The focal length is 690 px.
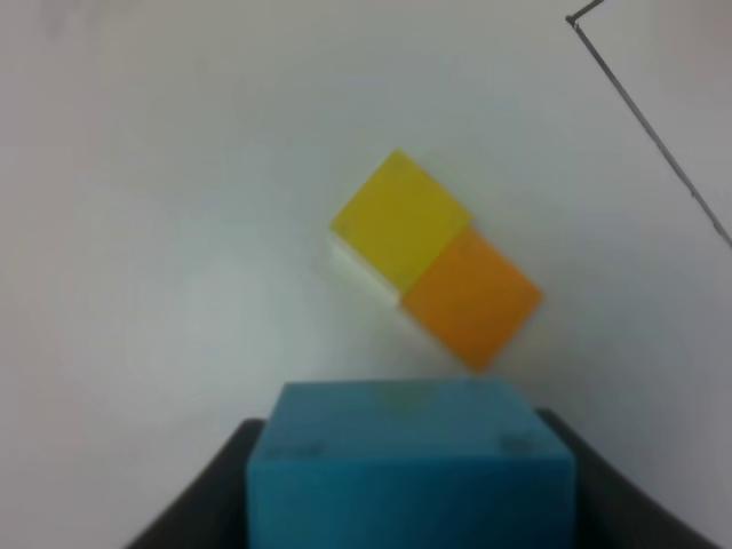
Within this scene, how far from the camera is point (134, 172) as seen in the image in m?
0.31

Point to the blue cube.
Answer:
(411, 463)

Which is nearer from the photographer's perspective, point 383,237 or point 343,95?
point 383,237

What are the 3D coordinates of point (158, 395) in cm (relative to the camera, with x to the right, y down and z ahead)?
(-9.0, 5.1, 30.1)

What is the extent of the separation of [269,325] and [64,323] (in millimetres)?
87

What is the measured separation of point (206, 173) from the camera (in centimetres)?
31.1

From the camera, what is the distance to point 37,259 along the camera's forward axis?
30.6 centimetres

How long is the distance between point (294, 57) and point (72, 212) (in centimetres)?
12.0

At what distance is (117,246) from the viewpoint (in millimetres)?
307

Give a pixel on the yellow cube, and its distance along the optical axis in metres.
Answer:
[399,219], 0.273 metres

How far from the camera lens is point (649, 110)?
0.32m

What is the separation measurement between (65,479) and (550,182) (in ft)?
0.81

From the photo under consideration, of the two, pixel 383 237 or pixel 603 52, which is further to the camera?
pixel 603 52

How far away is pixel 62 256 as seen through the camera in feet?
1.01

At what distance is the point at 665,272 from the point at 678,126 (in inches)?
2.64

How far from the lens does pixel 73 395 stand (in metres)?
0.30

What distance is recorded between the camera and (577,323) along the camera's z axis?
31.0cm

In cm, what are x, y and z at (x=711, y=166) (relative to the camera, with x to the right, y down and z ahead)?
(15.4, -4.9, 31.6)
